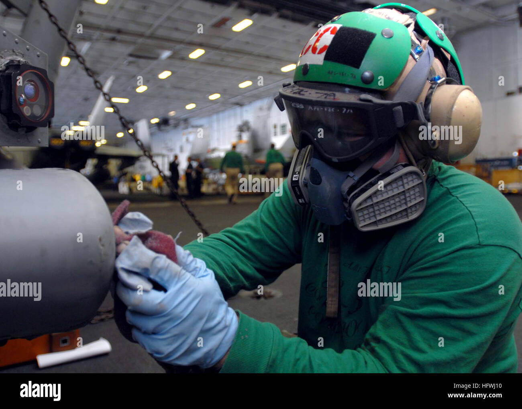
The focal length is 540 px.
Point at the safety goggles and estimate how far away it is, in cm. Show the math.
Pixel: (342, 118)
Opposite edges: (278, 106), (423, 119)
Span in the image = √((423 − 278)² + (119 − 106)²) = 146 px
Real span ≈ 19.9 cm
Depth = focal length × real span ÷ span in the image = 540 × 19.9 ÷ 146 = 73.6 cm
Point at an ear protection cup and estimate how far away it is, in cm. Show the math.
Pixel: (452, 123)
Opposite edges: (445, 161), (459, 85)
Span in the image = √((459 − 445)² + (161 − 85)²) = 77 px
Real span ≈ 10.2 cm
Depth = focal length × real span ÷ span in the image = 540 × 10.2 ÷ 77 = 71.5 cm
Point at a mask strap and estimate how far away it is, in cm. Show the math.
Pixel: (333, 272)
Opposite edges: (331, 317), (334, 226)
Span in the image = √((334 − 331)² + (317 − 226)²) = 91 px
Real span ≈ 13.6 cm
Depth = focal length × real span ÷ span in the image = 540 × 13.6 ÷ 91 = 80.7 cm
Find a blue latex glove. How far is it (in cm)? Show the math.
Pixel: (177, 307)
Opposite edges: (126, 247), (219, 360)
Span in the image = √((219 − 126)² + (360 − 247)²) = 146 px
Real span ≈ 16.0 cm
Depth = focal length × real span ÷ span in the image = 540 × 16.0 ÷ 146 = 59.2 cm
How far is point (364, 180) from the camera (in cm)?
75.2
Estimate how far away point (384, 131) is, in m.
0.71
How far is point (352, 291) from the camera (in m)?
0.79
